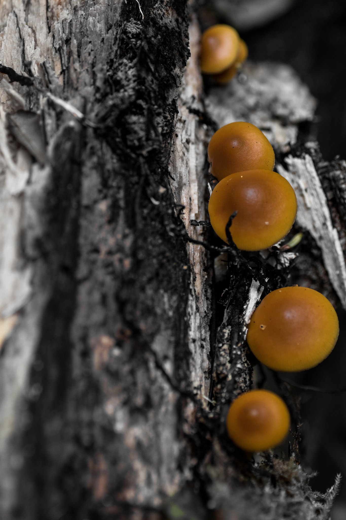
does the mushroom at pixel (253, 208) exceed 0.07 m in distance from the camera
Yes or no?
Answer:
Yes
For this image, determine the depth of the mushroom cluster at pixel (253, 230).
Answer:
Roughly 11.4 cm.
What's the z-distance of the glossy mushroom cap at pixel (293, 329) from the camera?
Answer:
Maybe 11.1 cm.
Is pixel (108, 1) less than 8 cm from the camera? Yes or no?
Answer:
No
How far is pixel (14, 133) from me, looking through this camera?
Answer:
Somewhere near 10.8 cm.
